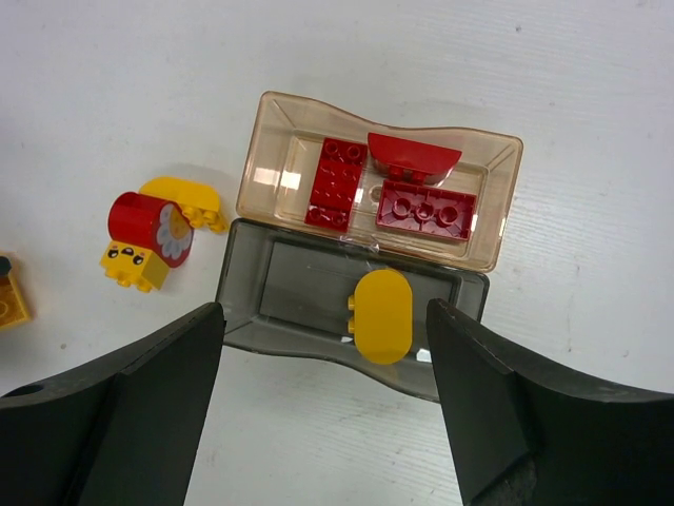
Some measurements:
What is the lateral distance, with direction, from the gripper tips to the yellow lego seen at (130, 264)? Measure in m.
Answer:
0.133 m to the left.
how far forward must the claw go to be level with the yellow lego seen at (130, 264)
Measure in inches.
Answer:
~3.6 in.
